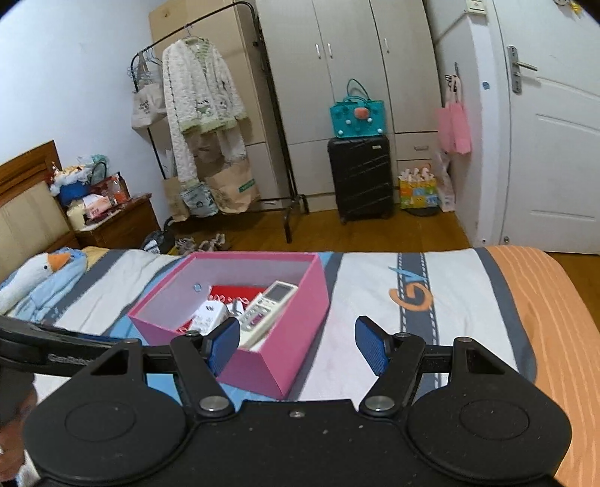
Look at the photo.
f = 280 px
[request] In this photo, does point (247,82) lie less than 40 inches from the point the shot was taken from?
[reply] No
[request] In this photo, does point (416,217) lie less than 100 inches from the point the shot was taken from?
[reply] Yes
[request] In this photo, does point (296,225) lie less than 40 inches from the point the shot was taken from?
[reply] No
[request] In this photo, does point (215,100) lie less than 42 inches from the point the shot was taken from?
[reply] No
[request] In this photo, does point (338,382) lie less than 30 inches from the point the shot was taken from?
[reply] Yes
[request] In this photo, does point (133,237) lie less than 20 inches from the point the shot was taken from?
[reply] No
